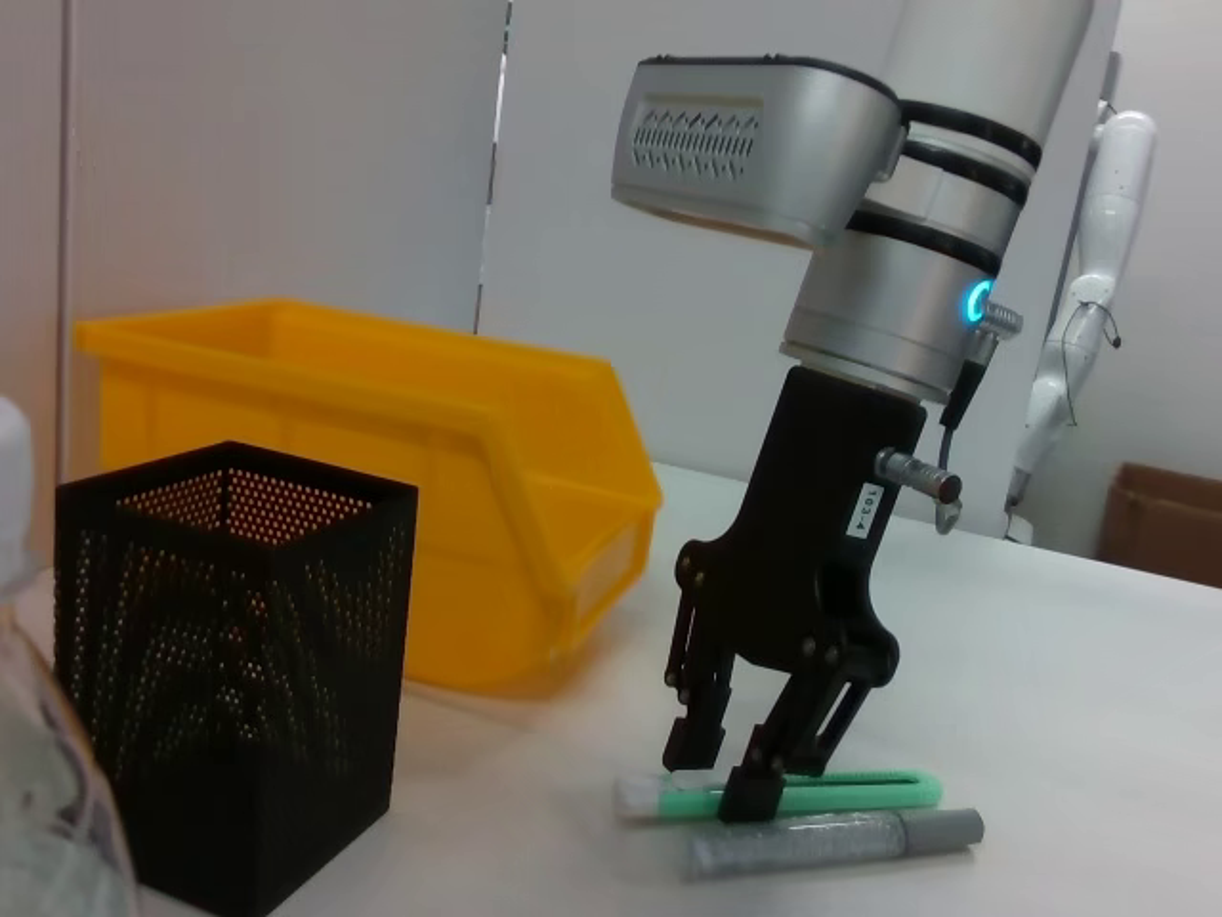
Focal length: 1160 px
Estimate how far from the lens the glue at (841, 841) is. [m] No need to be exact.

0.38 m

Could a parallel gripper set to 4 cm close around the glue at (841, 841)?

yes

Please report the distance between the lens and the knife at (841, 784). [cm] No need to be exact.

42 cm

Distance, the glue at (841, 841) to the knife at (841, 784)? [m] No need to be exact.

0.04 m

